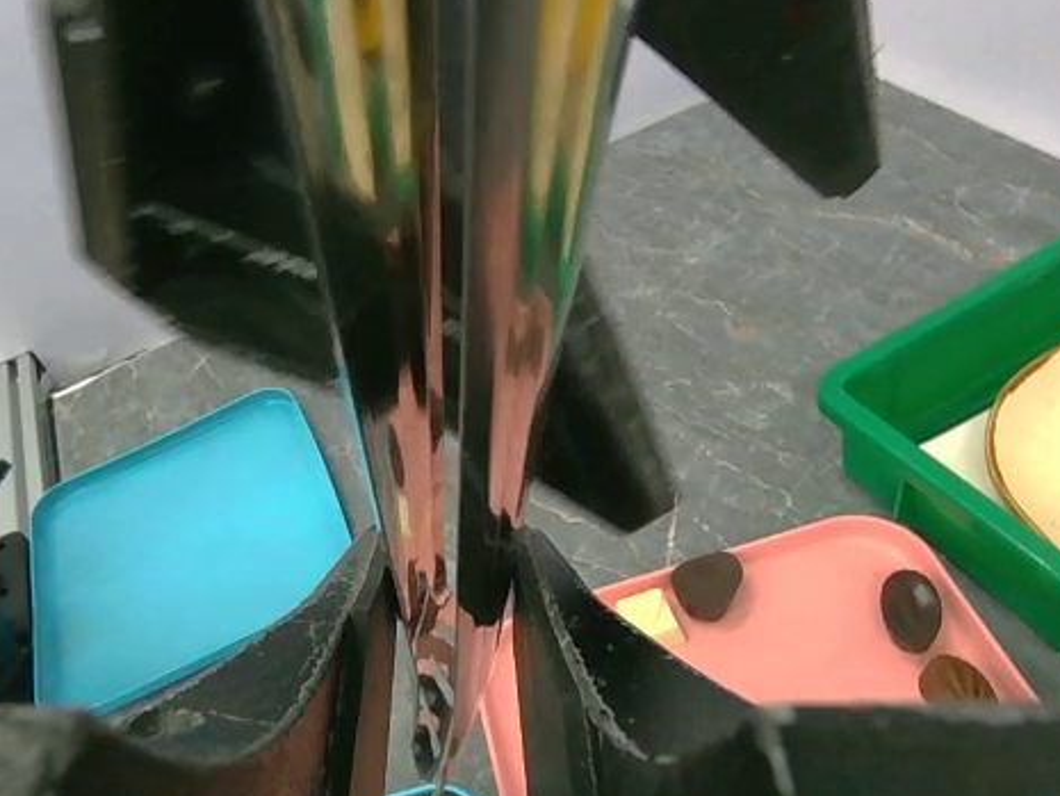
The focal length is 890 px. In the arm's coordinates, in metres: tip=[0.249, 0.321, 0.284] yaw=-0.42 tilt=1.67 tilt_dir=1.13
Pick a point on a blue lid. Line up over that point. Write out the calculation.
Blue lid: at (181, 548)
Spot straight below the gripper: (456, 550)
Error right in the picture ~ -0.225 m
Error up in the picture ~ 0.242 m
Picture right, in the arm's axes = (cos(yaw), sin(yaw)) = (cos(-0.42), sin(-0.42)) = (0.913, -0.408)
Picture up, in the arm's axes = (-sin(yaw), cos(yaw)) = (0.408, 0.913)
Move = error right * picture right + error up * picture up = -0.225 * (0.913, -0.408) + 0.242 * (0.408, 0.913) = (-0.107, 0.313) m
Goal = tip + move = (0.249, 0.321) + (-0.107, 0.313) = (0.142, 0.634) m
Length of the move = sqrt((-0.107)**2 + 0.313**2) = 0.331 m
Already lined up (within 0.02 m)? 0.331 >= 0.02, so no
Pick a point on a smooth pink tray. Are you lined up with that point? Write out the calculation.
Smooth pink tray: at (803, 639)
Spot straight below the gripper: (456, 550)
Error right in the picture ~ 0.105 m
Error up in the picture ~ 0.130 m (as if seen from straight overhead; perspective puts the point's pixel below the landing spot)
Picture right, in the arm's axes = (cos(yaw), sin(yaw)) = (cos(-0.42), sin(-0.42)) = (0.913, -0.408)
Picture up, in the arm's axes = (-sin(yaw), cos(yaw)) = (0.408, 0.913)
Move = error right * picture right + error up * picture up = 0.105 * (0.913, -0.408) + 0.130 * (0.408, 0.913) = (0.149, 0.076) m
Goal = tip + move = (0.249, 0.321) + (0.149, 0.076) = (0.398, 0.397) m
Length of the move = sqrt(0.149**2 + 0.076**2) = 0.167 m
Lined up (within 0.02 m)? 0.167 >= 0.02, so no
